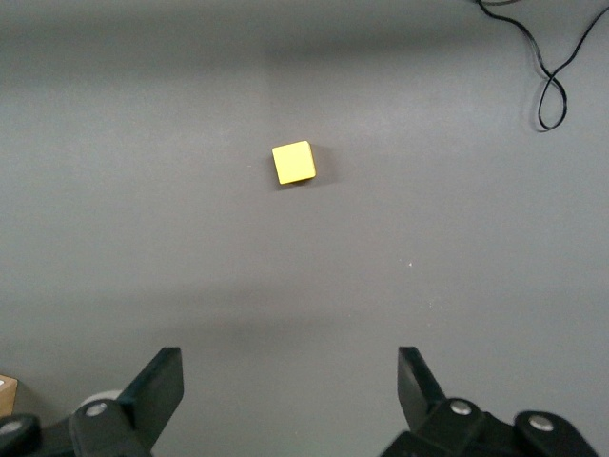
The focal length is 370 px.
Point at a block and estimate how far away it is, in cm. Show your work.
Position in the image: (293, 162)
Edge pixels: (289, 143), (298, 181)
Span in the image = √((298 − 289)² + (181 − 143)²) = 39 px
True span ≈ 5.3 cm
Distance = focal length × true span / span in the image = 370 × 5.3 / 39 = 50.3 cm
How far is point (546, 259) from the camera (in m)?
0.55
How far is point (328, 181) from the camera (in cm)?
55.2
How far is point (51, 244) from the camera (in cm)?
59.0
